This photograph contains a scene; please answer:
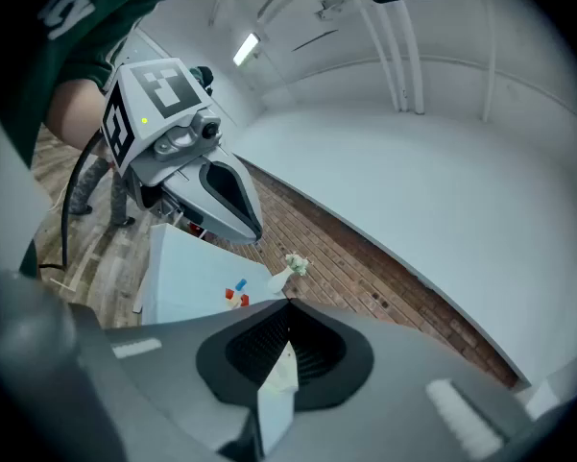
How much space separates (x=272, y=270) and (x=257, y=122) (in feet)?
12.010

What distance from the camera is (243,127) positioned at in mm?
3355

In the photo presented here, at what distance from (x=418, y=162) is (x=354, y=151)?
19.85 inches

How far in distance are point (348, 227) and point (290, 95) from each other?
3.110 m

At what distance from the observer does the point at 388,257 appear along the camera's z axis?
2.460 ft

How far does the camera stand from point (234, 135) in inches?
132.90

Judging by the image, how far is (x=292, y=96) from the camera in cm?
235.9

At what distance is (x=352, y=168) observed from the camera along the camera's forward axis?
0.996 metres

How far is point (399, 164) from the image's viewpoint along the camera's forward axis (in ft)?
2.605

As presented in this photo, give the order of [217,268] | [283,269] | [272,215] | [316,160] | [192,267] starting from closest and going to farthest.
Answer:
[192,267]
[217,268]
[283,269]
[316,160]
[272,215]

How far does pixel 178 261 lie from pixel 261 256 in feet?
2.669

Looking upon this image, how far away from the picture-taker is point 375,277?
0.747m

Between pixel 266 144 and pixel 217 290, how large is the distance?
86.77 inches

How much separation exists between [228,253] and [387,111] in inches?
75.83

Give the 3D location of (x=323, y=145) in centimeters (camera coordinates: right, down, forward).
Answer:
(34.0, -85.1, 131.2)

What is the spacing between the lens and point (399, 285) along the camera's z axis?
654 mm

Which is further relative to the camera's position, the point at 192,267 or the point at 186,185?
the point at 192,267

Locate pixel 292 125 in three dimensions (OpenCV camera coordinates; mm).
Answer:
(51, -1597, 1932)

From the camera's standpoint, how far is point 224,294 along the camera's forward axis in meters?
0.578

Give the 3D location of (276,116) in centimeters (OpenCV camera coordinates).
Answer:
(-27.1, -238.4, 259.9)

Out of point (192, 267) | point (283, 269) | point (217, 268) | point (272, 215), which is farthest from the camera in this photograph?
point (272, 215)

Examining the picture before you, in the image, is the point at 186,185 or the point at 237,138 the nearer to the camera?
the point at 186,185

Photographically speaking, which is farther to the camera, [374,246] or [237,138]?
[237,138]
